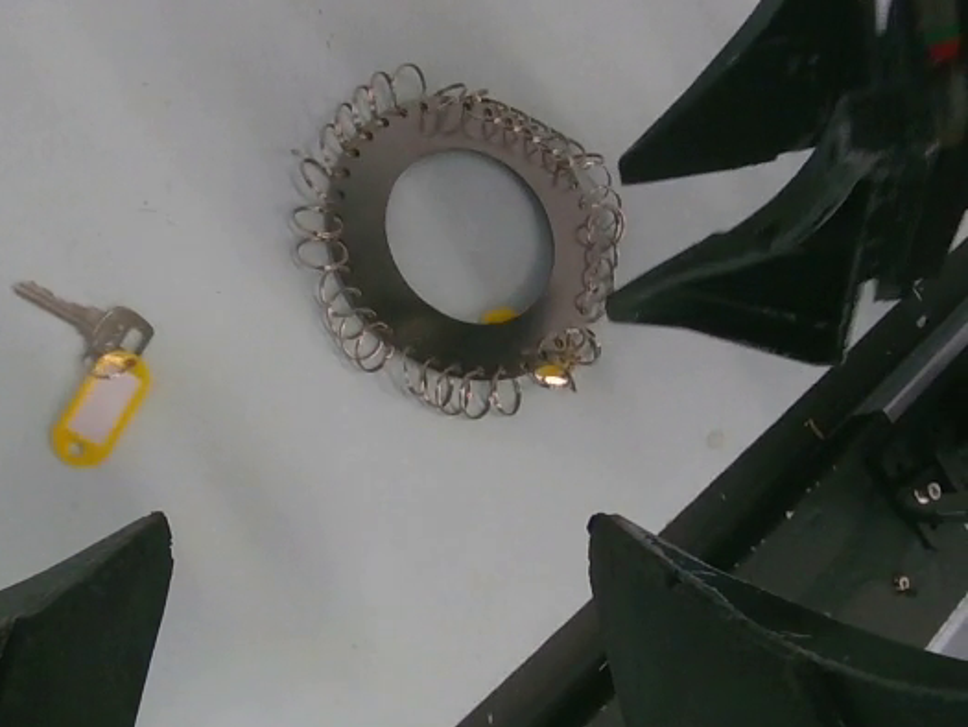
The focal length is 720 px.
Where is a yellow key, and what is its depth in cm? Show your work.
Position in the image: (102, 410)
Opposite edges: (67, 463), (136, 355)
Apparent span = sqrt((136 - 67)^2 + (463 - 355)^2) = 128 px
Physical span: about 4.9 cm
Distance from the camera = focal length * physical span / apparent span = 720 * 4.9 / 128 = 27.6 cm
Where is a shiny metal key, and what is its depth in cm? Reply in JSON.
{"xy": [109, 331], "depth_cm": 28.2}
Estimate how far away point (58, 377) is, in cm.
27.6
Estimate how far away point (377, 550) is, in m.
0.310
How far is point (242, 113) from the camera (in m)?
0.312
